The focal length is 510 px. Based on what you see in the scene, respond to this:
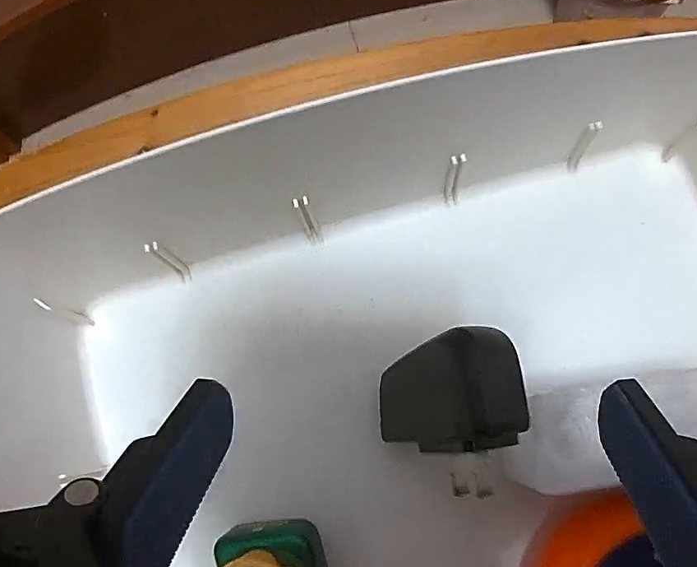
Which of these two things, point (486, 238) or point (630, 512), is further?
point (486, 238)

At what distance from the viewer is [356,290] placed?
0.663 feet

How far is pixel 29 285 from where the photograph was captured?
166mm

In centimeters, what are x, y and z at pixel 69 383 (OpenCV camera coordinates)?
(-11.8, 4.3, 18.7)

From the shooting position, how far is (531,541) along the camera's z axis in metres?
0.175

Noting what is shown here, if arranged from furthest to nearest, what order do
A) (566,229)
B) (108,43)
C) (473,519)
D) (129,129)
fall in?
(108,43), (129,129), (566,229), (473,519)

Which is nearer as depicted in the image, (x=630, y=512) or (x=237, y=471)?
(x=630, y=512)

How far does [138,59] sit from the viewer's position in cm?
90.5

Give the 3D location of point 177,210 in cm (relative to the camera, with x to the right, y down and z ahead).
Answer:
(-5.7, -2.3, 16.1)

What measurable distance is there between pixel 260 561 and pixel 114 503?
0.283 feet

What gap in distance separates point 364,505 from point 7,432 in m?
0.135

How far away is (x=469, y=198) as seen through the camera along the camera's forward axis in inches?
8.09

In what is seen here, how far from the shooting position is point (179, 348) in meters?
0.203

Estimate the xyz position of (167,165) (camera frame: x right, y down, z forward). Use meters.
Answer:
(-0.052, -0.032, 0.135)

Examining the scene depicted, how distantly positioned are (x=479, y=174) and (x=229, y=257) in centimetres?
10.7

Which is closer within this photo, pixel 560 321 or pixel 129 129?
pixel 560 321

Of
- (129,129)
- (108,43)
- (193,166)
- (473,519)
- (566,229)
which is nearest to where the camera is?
(193,166)

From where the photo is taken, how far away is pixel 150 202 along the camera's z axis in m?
0.152

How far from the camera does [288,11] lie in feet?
2.956

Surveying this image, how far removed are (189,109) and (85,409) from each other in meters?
0.146

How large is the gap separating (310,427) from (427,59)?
0.566 ft

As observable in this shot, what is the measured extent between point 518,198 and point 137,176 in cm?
15.0

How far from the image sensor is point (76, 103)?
0.973 meters
